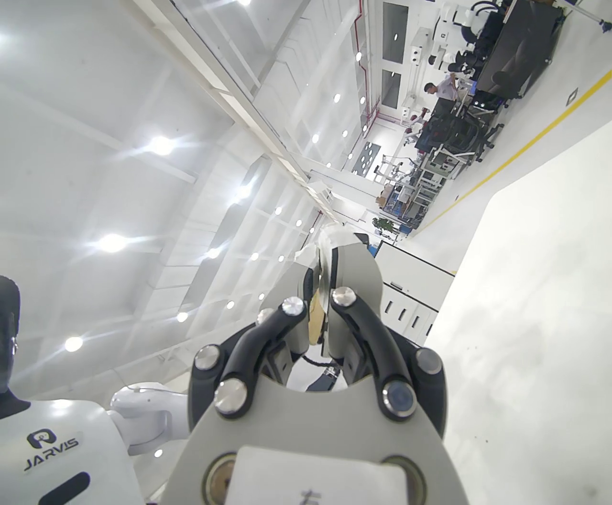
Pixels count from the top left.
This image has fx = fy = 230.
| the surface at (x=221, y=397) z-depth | 6.4 centimeters |
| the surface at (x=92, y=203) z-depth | 268.2 centimeters |
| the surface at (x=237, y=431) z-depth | 5.8 centimeters |
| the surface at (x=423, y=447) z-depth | 5.5 centimeters |
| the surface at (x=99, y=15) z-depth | 187.9 centimeters |
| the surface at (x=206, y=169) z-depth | 381.7 centimeters |
